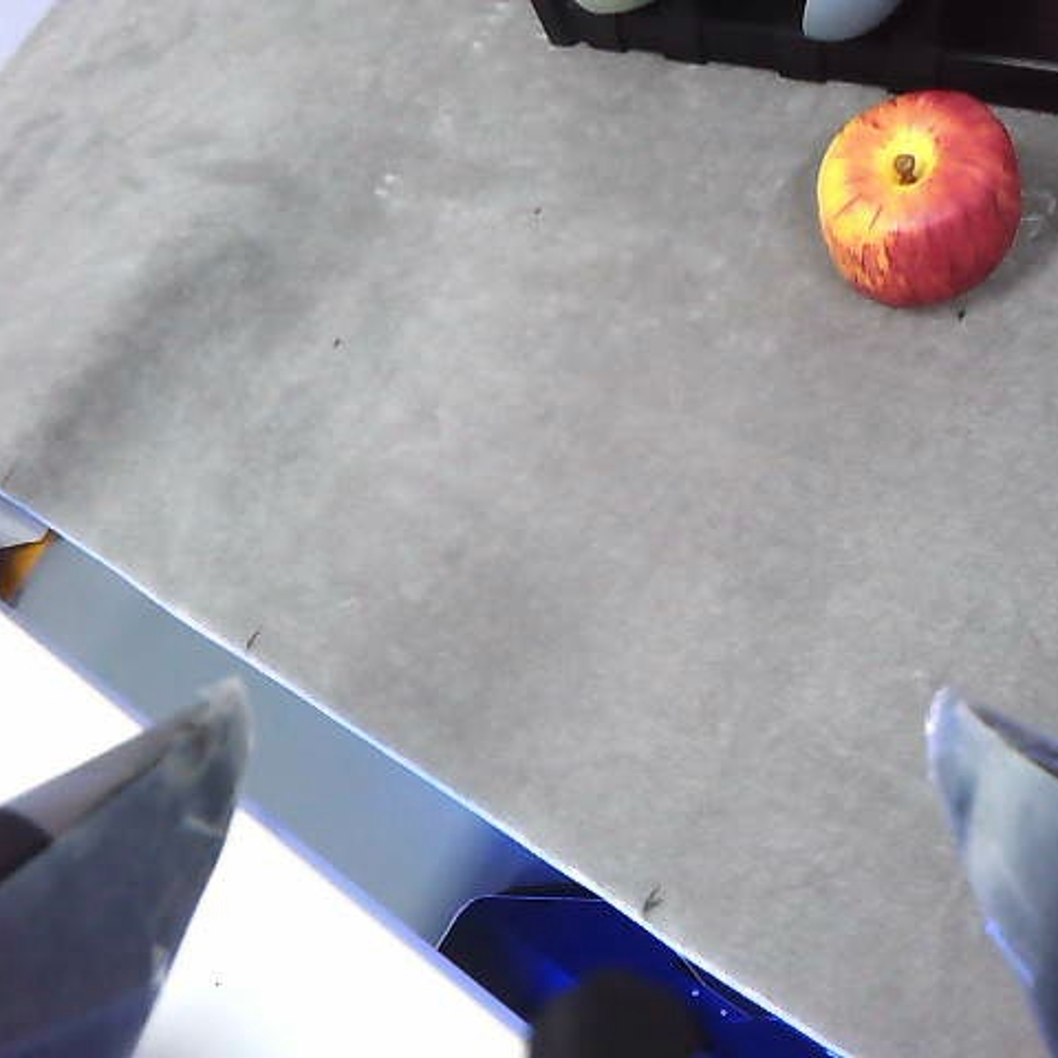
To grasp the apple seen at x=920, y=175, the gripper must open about 68 mm.
